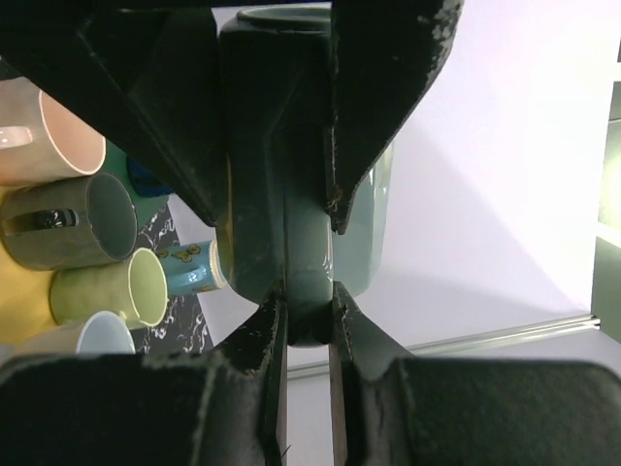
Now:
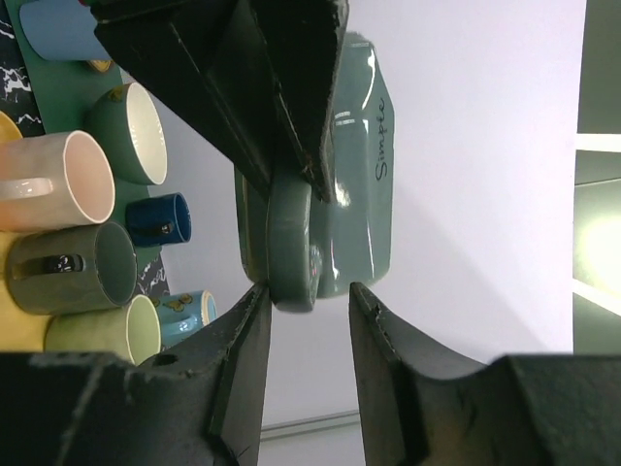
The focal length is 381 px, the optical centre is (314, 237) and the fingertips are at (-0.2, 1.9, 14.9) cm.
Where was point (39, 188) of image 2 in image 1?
[15, 138]
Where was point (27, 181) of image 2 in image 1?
[2, 130]
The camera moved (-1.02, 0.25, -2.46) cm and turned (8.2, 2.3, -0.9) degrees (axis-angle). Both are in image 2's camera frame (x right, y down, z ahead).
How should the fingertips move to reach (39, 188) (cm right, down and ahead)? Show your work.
In image 1: (15, 138)
Lens distortion: small
Without the rotation = (15, 138) rotated by (-8.2, -2.3, 0.9) degrees = (-1, 187)
Parallax in x = -1 - 39 = -40 px
Pixels from centre = -1 - 314 = -315 px
Depth = (focal length * move right - pixels from centre * move ahead) / parallax = (381 * (-1.02) - (-315) * (-2.46)) / (-40) = (-388.62 - 774.9) / (-40) = -1163.52 / (-40) = 29.1 cm
Right of the camera: about -21.3 cm
Down from the camera: about -3.7 cm
From the fingertips = (right, down, depth) - fingertips = (-21.3, -3.7, 29.1) - (-0.2, 1.9, 14.9) = (-21.1, -5.6, 14.2) cm
Is that point where the fingertips would close? no
